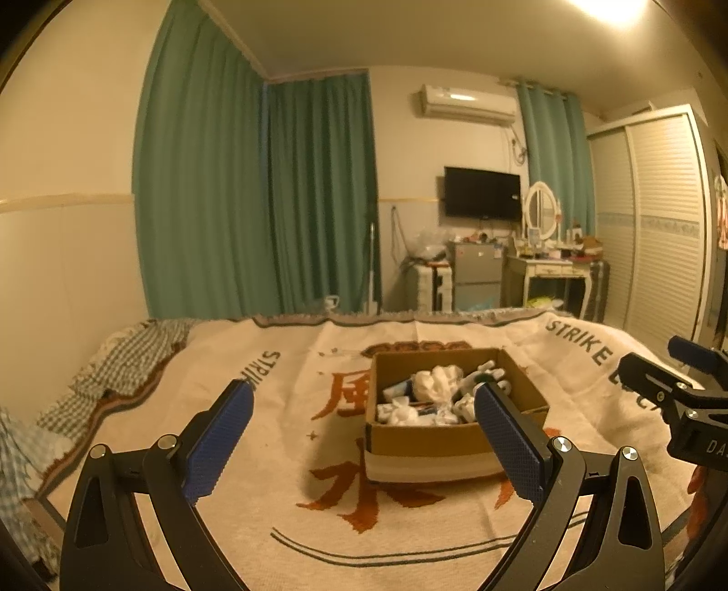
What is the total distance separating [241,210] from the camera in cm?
167.6

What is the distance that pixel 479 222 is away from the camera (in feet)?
6.978

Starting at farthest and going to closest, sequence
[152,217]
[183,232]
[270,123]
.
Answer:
[270,123], [183,232], [152,217]

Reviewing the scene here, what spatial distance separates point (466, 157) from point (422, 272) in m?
1.121

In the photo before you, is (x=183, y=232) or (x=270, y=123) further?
(x=270, y=123)

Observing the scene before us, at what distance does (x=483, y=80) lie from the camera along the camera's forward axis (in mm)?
1780

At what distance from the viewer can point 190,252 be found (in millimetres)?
1142

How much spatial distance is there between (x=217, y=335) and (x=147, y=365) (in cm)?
24.8

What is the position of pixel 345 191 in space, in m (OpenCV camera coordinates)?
(-0.133, -0.951, 2.201)

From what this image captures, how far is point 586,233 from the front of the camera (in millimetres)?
2012

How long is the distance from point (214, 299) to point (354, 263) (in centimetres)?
126.4

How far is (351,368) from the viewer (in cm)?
56.4

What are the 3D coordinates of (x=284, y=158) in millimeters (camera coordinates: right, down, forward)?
(-658, -1263, 2106)

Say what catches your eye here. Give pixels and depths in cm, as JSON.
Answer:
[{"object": "checked cloth", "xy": [127, 363], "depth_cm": 53.6}, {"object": "open cardboard box", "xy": [448, 440], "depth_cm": 25.3}, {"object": "cream blanket", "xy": [255, 454], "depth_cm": 31.9}]

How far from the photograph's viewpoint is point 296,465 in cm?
33.2

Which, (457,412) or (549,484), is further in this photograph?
(457,412)

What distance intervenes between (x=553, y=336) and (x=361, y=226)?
193.2 cm

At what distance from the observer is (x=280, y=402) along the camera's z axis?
1.522 ft
